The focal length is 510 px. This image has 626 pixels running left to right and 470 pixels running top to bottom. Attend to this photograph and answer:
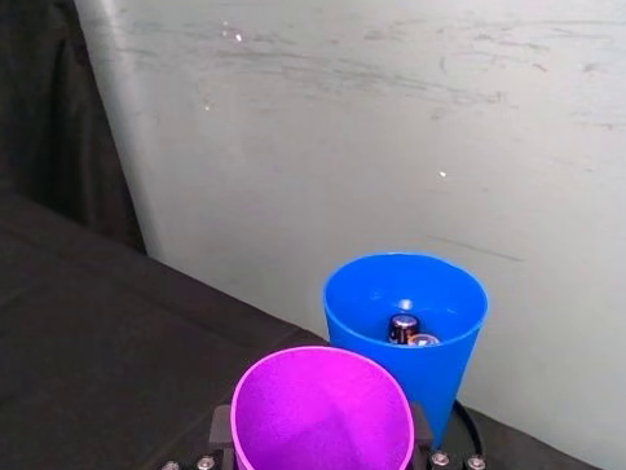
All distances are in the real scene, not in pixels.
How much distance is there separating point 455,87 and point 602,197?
19.1cm

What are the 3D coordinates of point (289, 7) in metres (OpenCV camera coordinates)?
(-0.032, -0.292, 0.662)

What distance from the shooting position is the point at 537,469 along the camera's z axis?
0.33 meters

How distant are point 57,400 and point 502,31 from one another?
536 millimetres

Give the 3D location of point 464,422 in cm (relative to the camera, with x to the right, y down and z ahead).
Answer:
(7.3, 9.1, 24.6)

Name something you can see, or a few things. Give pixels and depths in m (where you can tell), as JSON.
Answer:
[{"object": "blue cup", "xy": [405, 320], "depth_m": 0.235}, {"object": "purple cup", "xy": [321, 442]}]

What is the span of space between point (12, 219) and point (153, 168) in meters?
0.36

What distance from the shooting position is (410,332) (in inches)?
9.14

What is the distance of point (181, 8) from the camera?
769 millimetres

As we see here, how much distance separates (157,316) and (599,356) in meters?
0.51

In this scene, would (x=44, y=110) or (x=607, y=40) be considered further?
(x=44, y=110)

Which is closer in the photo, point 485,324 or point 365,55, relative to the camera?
point 365,55

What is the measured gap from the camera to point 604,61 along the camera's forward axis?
493 mm

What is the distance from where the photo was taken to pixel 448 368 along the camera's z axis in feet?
0.61

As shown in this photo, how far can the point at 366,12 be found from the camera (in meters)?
0.60

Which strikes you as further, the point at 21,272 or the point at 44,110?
the point at 44,110

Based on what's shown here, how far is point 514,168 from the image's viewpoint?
58.3 centimetres

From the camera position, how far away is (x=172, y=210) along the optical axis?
1010 millimetres
